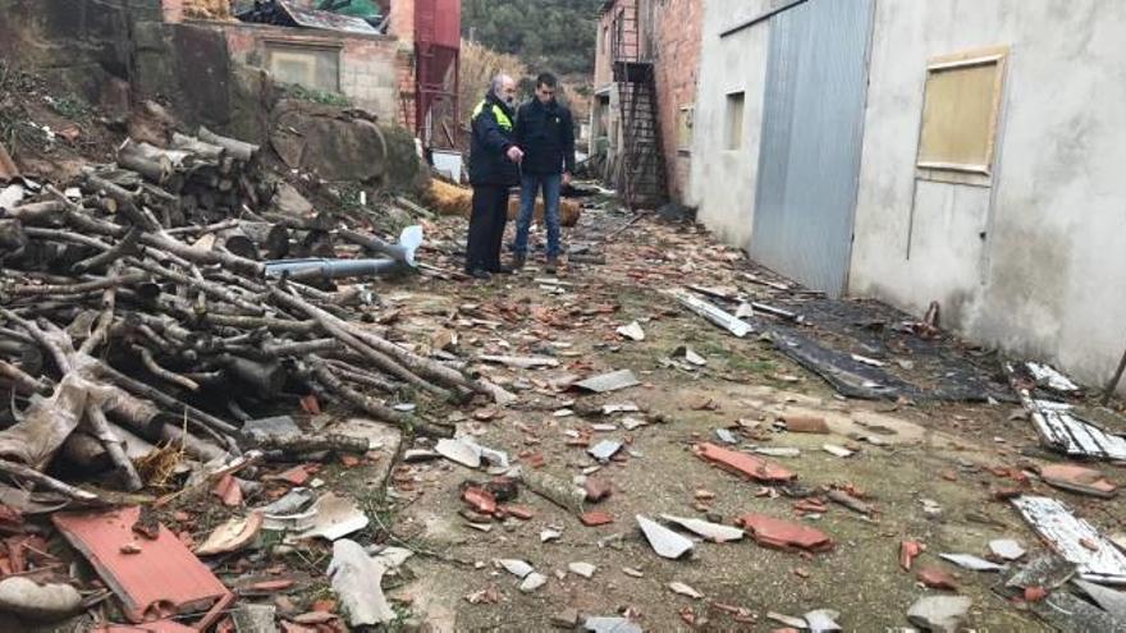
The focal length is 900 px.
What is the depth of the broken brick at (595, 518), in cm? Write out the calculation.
Endpoints: (578, 519), (613, 517)
Actual size ≈ 14.1 cm
Apparent size = √((613 − 578)² + (519 − 517)²) = 35 px
Distance = focal length × actual size ÷ apparent size = 900 × 14.1 ÷ 35 = 362.6 cm
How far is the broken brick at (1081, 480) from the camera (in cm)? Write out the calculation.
Endpoints: (1036, 470), (1117, 488)
Actual size ≈ 39.3 cm
Apparent size = √((1117 − 1036)² + (488 − 470)²) = 83 px
Distance = focal length × actual size ÷ apparent size = 900 × 39.3 ÷ 83 = 426.1 cm
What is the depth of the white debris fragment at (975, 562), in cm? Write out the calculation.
Endpoints: (939, 553), (1002, 570)
Actual size ≈ 24.8 cm
Apparent size = √((1002 − 939)² + (570 − 553)²) = 65 px
Distance = focal length × actual size ÷ apparent size = 900 × 24.8 ÷ 65 = 343.4 cm
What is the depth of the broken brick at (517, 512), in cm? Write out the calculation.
Endpoints: (498, 508), (533, 515)
Actual size ≈ 14.6 cm
Apparent size = √((533 − 498)² + (515 − 508)²) = 36 px
Distance = focal length × actual size ÷ apparent size = 900 × 14.6 ÷ 36 = 365.0 cm
